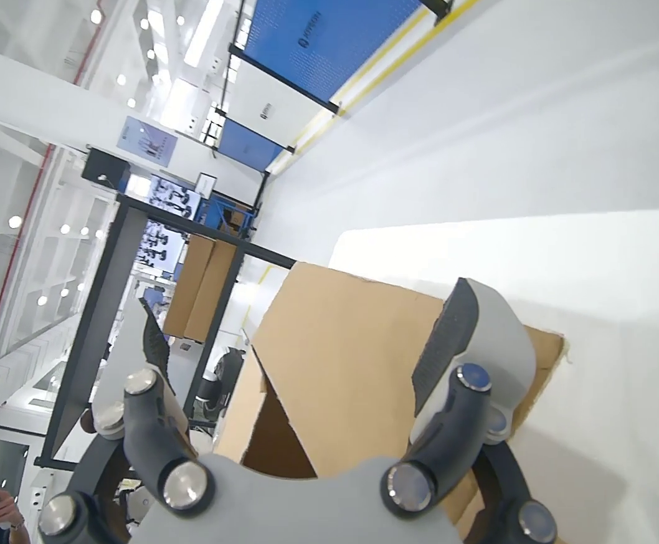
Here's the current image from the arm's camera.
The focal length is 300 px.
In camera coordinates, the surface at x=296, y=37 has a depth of 181.3 cm.
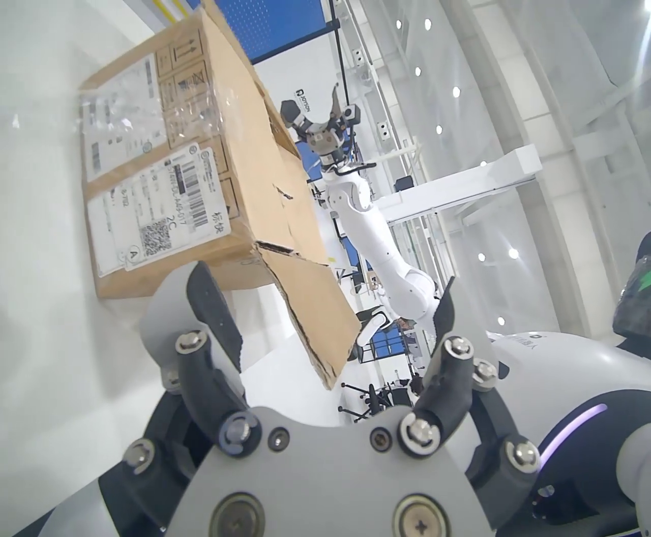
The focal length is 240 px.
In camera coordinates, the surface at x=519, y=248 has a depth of 503.6 cm.
